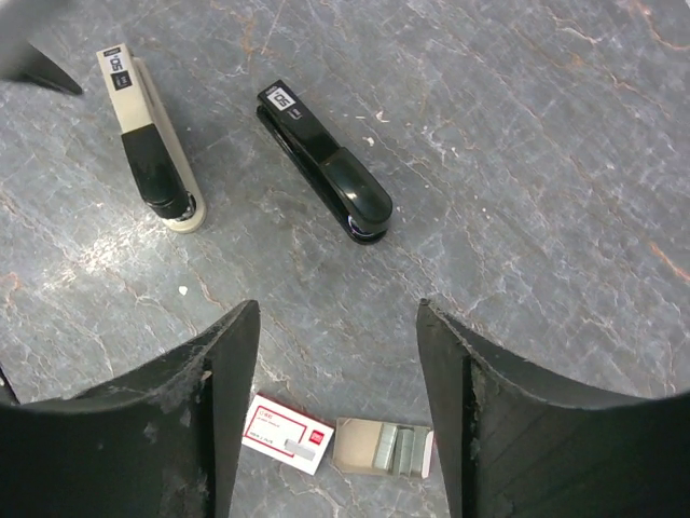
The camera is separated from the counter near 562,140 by 38.8 centimetres.
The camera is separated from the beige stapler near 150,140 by 29.8 centimetres.
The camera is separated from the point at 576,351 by 37.2 centimetres.
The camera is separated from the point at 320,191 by 35.7 centimetres.
